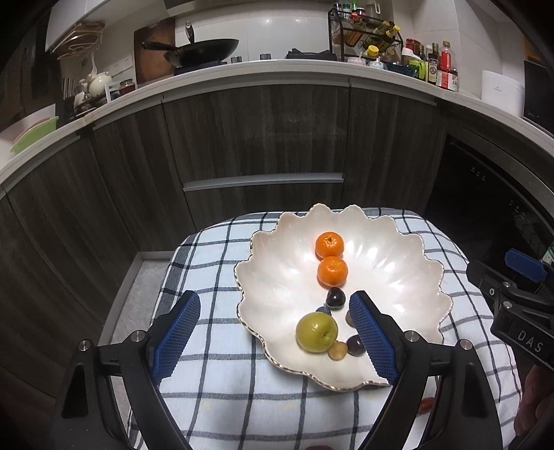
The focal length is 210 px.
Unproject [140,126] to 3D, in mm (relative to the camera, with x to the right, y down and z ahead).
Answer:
(-450, -368, 548)

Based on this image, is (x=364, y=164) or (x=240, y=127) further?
(x=364, y=164)

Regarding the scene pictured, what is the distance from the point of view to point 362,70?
43.9 centimetres

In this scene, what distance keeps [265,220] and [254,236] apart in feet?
0.470

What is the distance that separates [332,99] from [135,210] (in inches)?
33.92

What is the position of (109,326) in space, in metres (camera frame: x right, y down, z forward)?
(-0.697, 0.385, 0.642)

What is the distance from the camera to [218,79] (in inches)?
18.89

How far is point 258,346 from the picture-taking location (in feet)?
0.783

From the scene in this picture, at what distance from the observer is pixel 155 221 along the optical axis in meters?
0.817

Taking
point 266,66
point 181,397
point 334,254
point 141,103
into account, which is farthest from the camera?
point 141,103

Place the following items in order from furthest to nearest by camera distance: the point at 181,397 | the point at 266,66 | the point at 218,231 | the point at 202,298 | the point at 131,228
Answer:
the point at 131,228
the point at 266,66
the point at 218,231
the point at 202,298
the point at 181,397

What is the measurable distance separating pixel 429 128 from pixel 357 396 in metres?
0.825

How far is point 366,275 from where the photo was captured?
1.008 feet

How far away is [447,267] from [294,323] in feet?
0.986

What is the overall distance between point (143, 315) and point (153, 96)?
85.9cm

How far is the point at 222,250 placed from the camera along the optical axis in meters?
0.367

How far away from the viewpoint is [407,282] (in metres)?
0.269

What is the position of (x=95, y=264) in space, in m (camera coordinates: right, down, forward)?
(-0.702, 0.114, 0.617)

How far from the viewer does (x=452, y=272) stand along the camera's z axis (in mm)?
286

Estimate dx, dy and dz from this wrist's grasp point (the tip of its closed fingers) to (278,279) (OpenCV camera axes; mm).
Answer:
(7, 28, 172)

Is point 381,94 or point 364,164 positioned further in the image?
point 364,164

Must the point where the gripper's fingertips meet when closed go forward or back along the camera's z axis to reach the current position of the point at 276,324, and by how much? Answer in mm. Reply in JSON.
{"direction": "forward", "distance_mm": 113}

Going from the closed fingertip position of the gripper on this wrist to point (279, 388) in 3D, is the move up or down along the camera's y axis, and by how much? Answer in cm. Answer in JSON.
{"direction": "down", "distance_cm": 13.9}

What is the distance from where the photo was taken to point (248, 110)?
0.555 meters

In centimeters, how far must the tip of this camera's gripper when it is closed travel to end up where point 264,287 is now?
15.1

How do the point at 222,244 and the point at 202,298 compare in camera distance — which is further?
the point at 222,244

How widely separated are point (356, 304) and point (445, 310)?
194 millimetres
